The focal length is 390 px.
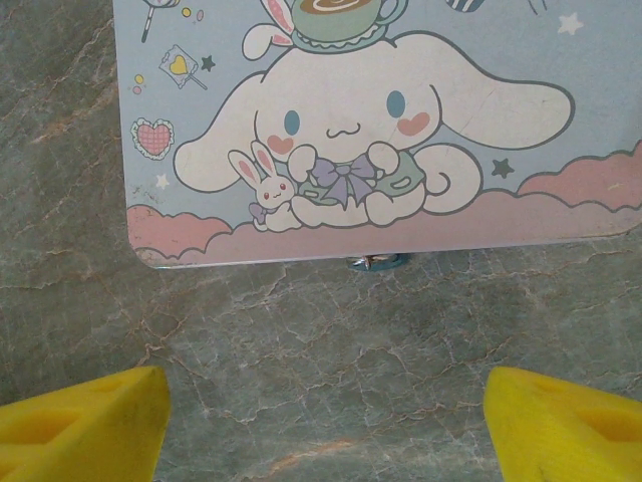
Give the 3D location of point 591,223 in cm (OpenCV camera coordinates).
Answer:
(7.2, -0.4, 10.5)

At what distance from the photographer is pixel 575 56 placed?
0.106 metres

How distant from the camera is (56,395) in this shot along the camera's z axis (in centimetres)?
7.6

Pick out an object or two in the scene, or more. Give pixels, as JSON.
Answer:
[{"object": "padlock", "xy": [377, 263]}]

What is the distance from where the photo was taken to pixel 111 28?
25.0 centimetres

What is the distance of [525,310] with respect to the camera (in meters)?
0.177

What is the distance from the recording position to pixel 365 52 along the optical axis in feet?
0.404

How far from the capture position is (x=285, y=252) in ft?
0.434

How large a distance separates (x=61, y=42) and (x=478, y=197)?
0.965ft

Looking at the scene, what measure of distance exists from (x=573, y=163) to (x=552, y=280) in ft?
0.278

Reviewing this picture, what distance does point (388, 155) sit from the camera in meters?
0.122

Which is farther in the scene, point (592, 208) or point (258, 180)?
point (258, 180)

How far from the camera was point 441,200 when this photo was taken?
117 mm

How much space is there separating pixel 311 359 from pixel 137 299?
11.9cm

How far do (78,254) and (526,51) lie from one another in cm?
27.5

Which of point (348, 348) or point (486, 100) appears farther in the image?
point (348, 348)

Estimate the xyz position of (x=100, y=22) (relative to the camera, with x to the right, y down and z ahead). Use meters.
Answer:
(-0.146, -0.140, 0.252)

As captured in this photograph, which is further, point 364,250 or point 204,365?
point 204,365
